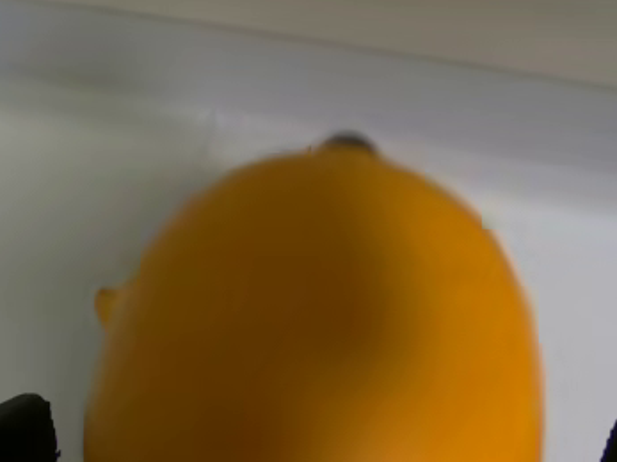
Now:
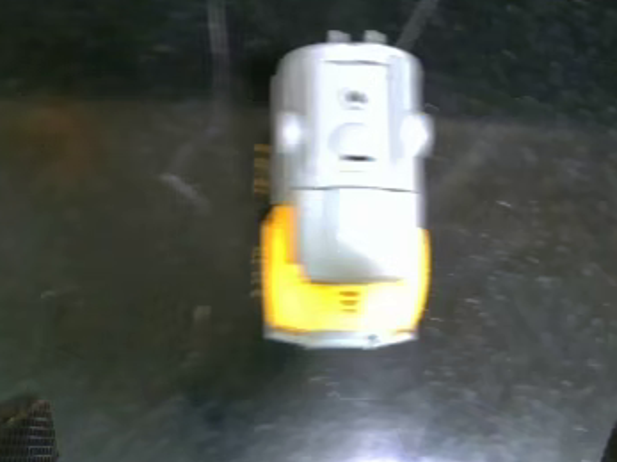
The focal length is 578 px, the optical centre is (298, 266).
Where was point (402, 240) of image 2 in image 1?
out of view
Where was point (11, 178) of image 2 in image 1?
out of view
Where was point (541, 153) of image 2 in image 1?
out of view
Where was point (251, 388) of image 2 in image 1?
out of view
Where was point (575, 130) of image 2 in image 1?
out of view
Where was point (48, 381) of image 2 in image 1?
out of view
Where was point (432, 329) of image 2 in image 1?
out of view
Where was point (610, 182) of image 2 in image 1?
out of view
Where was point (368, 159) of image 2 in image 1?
out of view
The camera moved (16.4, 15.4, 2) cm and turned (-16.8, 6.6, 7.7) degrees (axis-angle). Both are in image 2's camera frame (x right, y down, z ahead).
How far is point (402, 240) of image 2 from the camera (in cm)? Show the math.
Same point in image 1: out of view, so can't triangulate
Estimated depth ~ 17.9 cm
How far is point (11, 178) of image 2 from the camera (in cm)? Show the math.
Same point in image 1: out of view, so can't triangulate
Estimated depth ~ 24.2 cm
